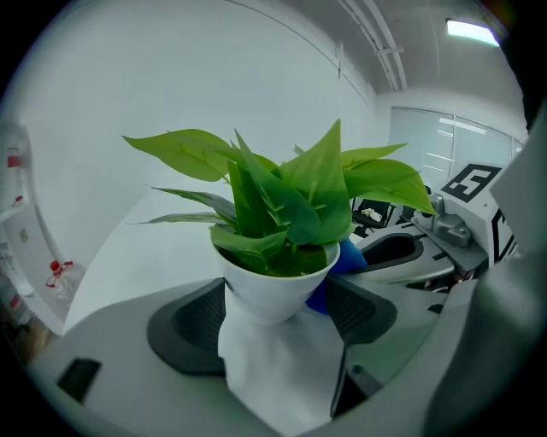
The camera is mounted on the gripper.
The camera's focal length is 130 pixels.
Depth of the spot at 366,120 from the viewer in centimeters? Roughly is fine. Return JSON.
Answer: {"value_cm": 133}
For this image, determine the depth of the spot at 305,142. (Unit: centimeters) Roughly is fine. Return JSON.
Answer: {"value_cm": 93}
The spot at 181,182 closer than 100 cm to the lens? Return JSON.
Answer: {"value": true}
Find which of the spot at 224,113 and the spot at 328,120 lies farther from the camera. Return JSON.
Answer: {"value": "spot at 328,120"}
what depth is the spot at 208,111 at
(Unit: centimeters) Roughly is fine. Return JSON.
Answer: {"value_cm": 51}
